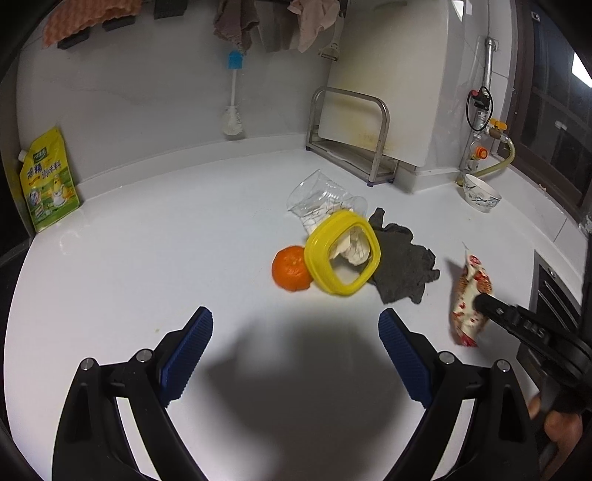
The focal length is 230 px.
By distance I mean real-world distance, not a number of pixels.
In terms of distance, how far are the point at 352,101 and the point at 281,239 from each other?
0.33 metres

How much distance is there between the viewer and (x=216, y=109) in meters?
0.37

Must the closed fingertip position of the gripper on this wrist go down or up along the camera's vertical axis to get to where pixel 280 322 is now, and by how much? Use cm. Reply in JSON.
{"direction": "down", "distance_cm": 2.8}

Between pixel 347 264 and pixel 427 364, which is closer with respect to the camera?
pixel 427 364

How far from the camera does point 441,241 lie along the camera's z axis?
30.1 cm

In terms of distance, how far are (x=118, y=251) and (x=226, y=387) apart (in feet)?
0.70

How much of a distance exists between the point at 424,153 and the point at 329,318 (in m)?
0.30

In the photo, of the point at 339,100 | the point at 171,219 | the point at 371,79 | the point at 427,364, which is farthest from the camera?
the point at 339,100

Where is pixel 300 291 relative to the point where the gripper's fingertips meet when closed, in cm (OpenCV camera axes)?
(0.4, 0.6, 8.2)

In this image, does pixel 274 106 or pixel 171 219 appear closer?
pixel 171 219

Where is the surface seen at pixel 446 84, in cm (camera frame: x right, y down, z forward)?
(29.6, -32.1, 28.2)

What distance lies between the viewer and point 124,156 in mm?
316

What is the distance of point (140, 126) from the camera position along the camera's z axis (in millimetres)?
301

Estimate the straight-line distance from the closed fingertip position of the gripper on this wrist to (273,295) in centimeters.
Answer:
7.8

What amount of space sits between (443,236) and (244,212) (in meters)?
0.31

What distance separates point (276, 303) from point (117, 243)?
0.738 ft

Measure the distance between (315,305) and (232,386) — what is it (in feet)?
0.34

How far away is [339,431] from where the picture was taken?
0.388ft

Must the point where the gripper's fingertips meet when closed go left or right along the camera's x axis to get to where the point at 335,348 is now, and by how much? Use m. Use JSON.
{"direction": "right", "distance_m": 0.032}

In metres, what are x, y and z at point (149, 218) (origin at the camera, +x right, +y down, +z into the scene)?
(-0.210, -0.043, 0.273)

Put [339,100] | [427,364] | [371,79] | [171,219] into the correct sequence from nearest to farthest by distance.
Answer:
[427,364] → [171,219] → [371,79] → [339,100]

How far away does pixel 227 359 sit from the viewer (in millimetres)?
154

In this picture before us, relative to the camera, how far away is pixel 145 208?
0.29m

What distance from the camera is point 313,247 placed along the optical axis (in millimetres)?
183

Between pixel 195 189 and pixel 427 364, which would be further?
pixel 195 189

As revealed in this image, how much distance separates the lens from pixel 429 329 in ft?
0.61

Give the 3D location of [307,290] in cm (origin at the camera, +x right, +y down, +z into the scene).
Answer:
(1.1, 4.0, 21.4)
